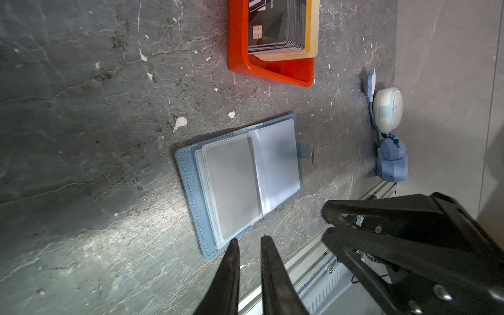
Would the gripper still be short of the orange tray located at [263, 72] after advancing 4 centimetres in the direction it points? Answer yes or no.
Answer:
Yes
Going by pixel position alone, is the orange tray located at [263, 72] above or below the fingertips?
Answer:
Above
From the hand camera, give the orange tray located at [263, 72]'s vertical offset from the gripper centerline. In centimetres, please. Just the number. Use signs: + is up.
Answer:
7.5
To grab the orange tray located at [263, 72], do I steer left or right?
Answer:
right
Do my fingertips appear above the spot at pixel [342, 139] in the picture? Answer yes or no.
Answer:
No
